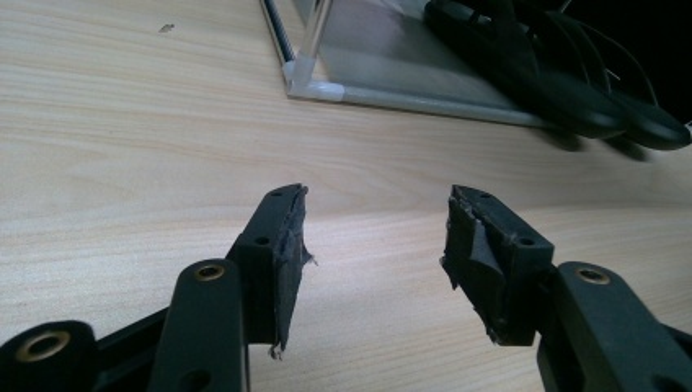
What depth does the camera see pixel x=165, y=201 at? 14.5 cm
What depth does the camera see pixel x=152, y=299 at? 11.8 cm
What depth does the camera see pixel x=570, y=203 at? 25.5 cm
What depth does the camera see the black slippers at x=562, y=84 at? 32.1 cm
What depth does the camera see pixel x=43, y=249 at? 11.7 cm
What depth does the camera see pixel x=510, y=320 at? 7.7 cm
